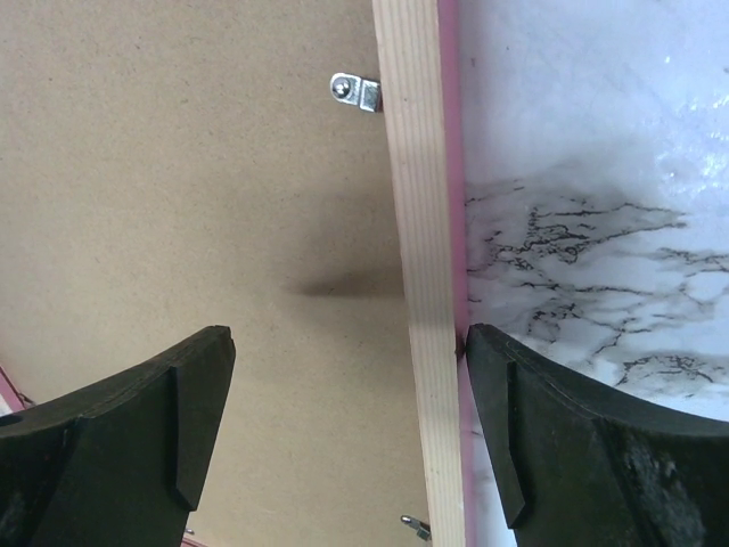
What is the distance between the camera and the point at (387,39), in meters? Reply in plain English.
The distance between the lens and the point at (387,39) is 0.110 m.
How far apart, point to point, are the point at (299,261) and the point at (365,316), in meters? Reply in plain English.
A straight line from the point at (299,261) to the point at (365,316) would be 0.033 m long.
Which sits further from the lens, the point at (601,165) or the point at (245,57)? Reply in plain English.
Given the point at (245,57) and the point at (601,165), the farther one from the lens is the point at (245,57).
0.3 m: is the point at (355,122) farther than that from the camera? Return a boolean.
false
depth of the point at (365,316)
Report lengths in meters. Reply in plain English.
In camera coordinates, the point at (365,316) has a depth of 0.171 m.
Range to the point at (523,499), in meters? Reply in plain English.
The point at (523,499) lies at roughly 0.099 m from the camera.
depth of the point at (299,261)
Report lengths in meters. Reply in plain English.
The point at (299,261) is at a depth of 0.171 m.
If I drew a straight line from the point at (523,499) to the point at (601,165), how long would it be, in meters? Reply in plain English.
Measured in 3D, the distance from the point at (523,499) to the point at (601,165) is 0.086 m.
